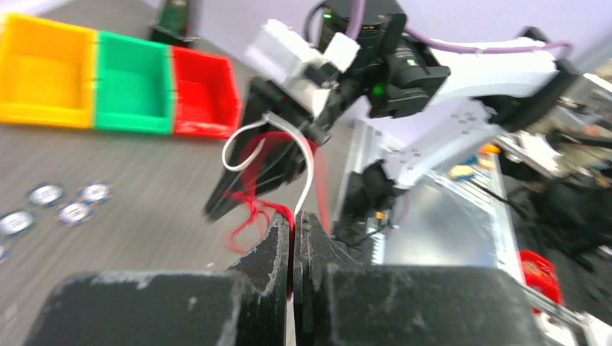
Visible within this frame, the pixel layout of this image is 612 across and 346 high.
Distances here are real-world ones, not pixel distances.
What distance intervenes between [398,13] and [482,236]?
835mm

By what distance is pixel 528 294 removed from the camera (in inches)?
32.44

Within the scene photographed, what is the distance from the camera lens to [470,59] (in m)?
0.365

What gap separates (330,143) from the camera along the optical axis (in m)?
0.822

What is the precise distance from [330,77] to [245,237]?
418 millimetres

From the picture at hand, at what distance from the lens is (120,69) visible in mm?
629

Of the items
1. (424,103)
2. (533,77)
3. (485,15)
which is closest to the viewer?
(424,103)

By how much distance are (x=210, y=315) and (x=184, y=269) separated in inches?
20.13

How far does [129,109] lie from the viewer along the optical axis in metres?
0.596

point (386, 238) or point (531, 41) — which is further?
point (386, 238)

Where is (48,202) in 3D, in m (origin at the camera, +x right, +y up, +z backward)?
(-0.368, -0.043, -0.451)

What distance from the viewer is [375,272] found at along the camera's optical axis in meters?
0.033

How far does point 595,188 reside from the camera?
2192 millimetres

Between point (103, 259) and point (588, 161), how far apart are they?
1770 millimetres

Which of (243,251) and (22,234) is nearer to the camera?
(22,234)

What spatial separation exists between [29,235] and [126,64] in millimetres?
359

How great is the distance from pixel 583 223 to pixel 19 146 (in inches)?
116.76

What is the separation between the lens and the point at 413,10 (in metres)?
0.703

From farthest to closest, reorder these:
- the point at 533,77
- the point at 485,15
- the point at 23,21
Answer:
the point at 485,15 → the point at 23,21 → the point at 533,77

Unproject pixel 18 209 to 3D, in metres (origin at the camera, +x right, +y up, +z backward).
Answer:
(-0.391, -0.050, -0.429)

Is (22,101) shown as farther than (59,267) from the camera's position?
Yes

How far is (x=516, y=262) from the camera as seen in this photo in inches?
36.17

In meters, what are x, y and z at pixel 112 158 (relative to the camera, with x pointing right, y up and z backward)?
(-0.322, 0.024, -0.530)
